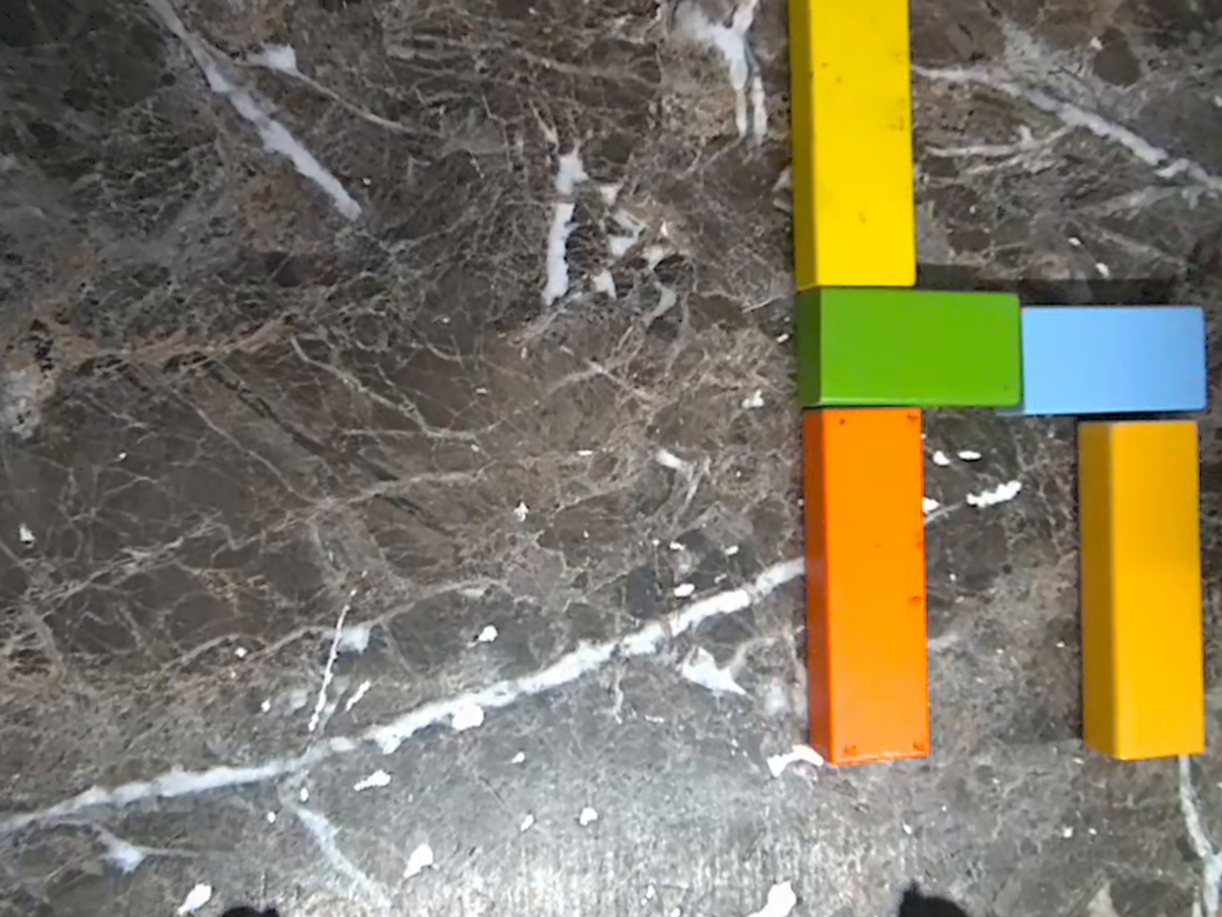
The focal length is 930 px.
breadth of the long yellow block at 1135,459 ... 3.4 cm
the blue block at 1108,361 camera depth ... 26.5 cm
the blue block at 1108,361_width ... 2.8 cm
the long yellow block at 1135,459 observed depth ... 26.7 cm
